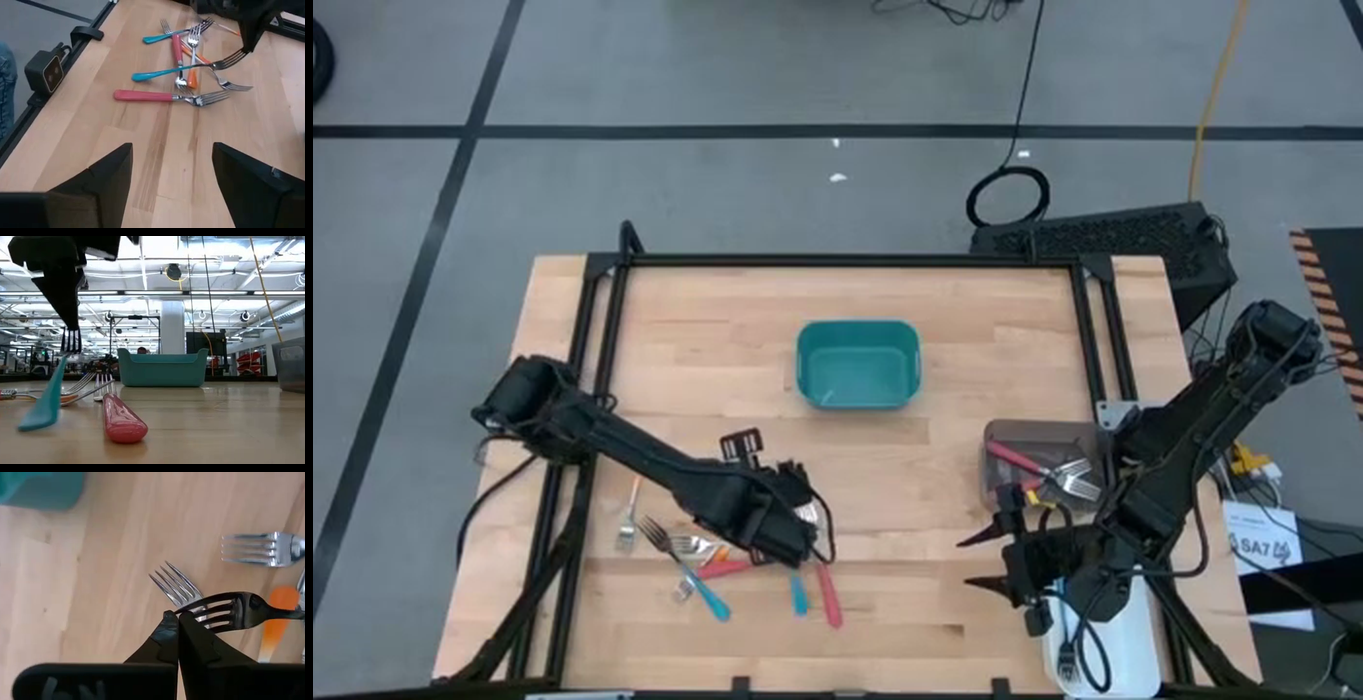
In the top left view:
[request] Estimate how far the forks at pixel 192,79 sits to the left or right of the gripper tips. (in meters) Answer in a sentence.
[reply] Relative to the jaws, the side-to-side position of the forks at pixel 192,79 is 0.063 meters to the right.
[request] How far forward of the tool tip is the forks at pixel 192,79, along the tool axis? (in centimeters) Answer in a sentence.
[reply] Projected onto the approach axis, the distance from the fingertips to the forks at pixel 192,79 comes to 29.4 centimeters.
